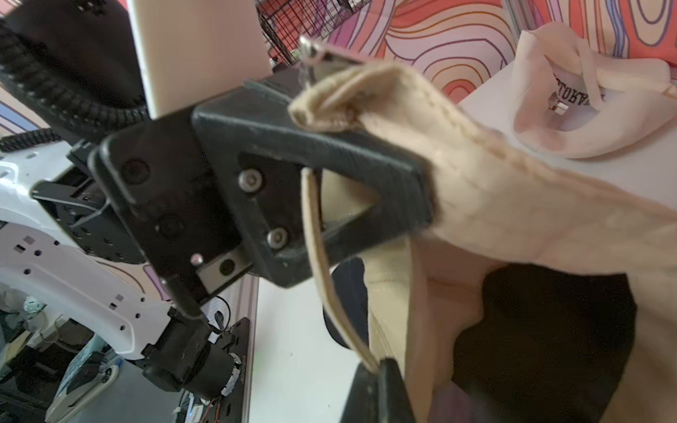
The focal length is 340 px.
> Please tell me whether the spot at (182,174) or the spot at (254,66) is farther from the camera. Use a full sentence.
In terms of distance to the camera, between the spot at (182,174) and the spot at (254,66) the larger belongs to the spot at (254,66).
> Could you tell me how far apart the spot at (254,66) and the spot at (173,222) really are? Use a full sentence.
The Euclidean distance from the spot at (254,66) to the spot at (173,222) measures 0.068 metres.
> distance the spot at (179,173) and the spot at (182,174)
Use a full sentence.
Taking depth into account, the spot at (179,173) and the spot at (182,174) are 0.001 metres apart.
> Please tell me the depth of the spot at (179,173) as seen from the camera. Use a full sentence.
Seen from the camera, the spot at (179,173) lies at a depth of 0.127 metres.
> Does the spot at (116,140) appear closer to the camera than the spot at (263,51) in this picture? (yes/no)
yes
